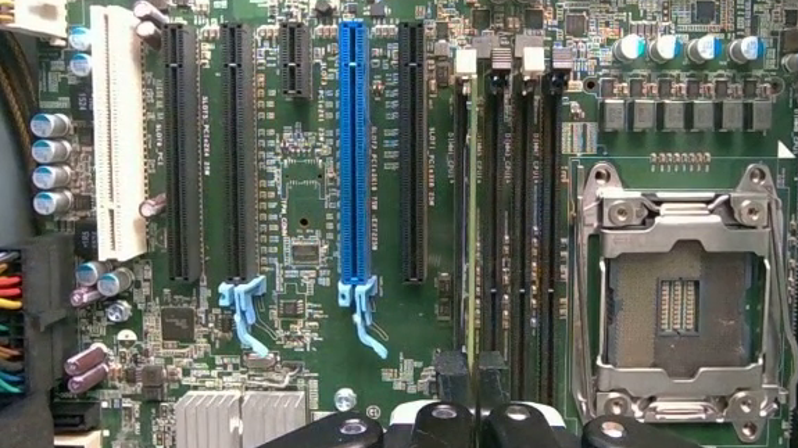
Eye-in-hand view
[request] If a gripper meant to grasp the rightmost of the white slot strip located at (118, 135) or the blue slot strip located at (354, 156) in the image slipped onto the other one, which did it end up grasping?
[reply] the white slot strip
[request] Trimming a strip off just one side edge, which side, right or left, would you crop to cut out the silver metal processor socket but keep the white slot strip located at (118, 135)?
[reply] right
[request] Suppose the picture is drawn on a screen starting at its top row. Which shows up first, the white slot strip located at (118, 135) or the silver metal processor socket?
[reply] the white slot strip
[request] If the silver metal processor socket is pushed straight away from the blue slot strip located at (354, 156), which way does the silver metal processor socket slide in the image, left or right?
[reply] right
